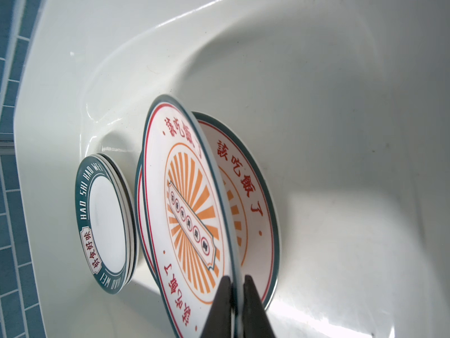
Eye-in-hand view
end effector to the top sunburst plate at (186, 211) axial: 62 millimetres
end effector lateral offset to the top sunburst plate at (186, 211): Left by 36 millimetres
